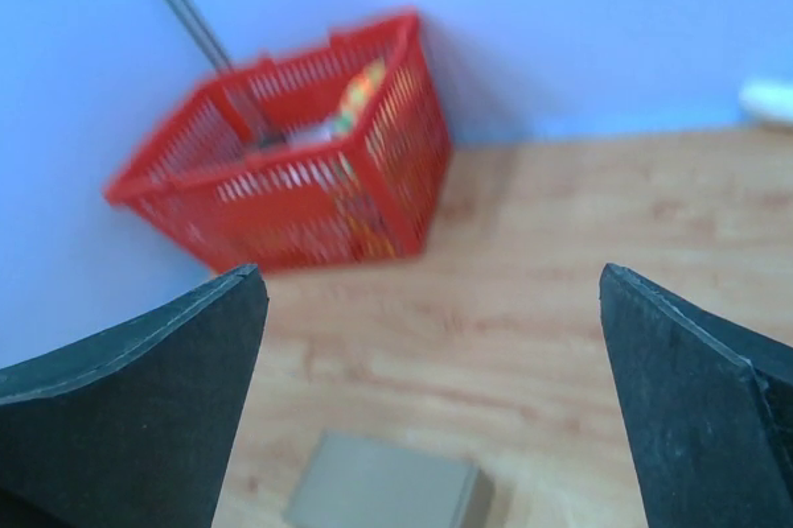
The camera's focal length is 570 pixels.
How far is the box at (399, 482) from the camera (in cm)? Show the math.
Physical span ≈ 19.0 cm
Endpoints: (299, 482), (489, 482)
Span in the image = 489 − 299 = 190 px
Distance from the camera = focal length × physical span / span in the image = 570 × 19.0 / 190 = 57.0 cm
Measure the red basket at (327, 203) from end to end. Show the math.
Physical span ≈ 48.3 cm
Endpoints: (125, 205), (444, 125)
Span in the image = √((444 − 125)² + (205 − 125)²) = 329 px
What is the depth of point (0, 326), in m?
0.775
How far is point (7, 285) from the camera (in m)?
0.782
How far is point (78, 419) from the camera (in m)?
0.073
